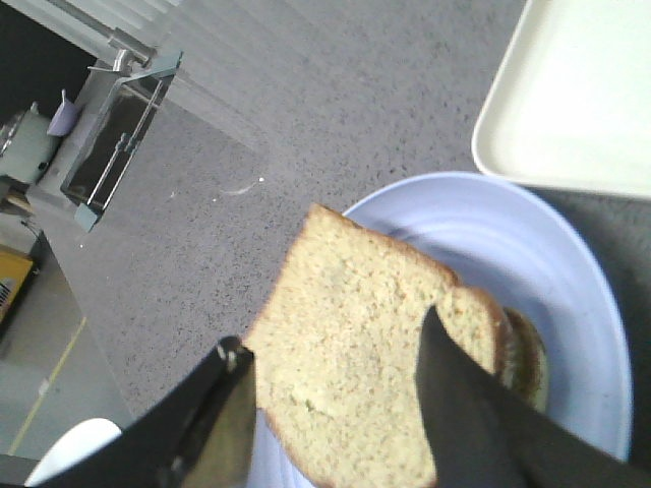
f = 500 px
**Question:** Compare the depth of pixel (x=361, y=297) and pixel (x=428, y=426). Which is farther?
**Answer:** Pixel (x=361, y=297)

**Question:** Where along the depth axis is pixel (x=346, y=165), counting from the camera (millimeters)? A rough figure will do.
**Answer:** 391 millimetres

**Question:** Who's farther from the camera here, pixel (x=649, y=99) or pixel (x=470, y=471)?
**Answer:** Pixel (x=649, y=99)

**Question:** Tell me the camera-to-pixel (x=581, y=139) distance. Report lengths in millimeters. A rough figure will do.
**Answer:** 242 millimetres

